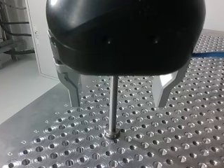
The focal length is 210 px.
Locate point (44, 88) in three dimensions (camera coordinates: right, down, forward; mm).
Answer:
(-528, 35, 1641)

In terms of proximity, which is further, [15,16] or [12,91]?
[15,16]

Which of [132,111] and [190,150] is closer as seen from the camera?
[190,150]

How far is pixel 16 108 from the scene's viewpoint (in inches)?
55.68

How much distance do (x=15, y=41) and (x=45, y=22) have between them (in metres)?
0.638

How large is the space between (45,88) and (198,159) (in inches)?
60.59

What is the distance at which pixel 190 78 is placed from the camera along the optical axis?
0.384 metres

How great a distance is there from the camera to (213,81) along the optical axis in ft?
1.228

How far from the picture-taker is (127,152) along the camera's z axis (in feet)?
0.762

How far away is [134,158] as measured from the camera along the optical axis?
8.87 inches

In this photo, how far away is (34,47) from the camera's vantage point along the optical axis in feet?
5.471

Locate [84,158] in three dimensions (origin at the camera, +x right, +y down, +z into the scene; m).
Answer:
(-0.029, 0.079, 0.222)

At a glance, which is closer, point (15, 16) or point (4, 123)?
point (4, 123)

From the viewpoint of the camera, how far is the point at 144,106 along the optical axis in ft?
1.008

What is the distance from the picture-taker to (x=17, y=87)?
1.648 metres

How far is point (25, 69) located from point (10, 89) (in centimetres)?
32.7

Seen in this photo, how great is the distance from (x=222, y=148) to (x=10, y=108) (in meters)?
1.430

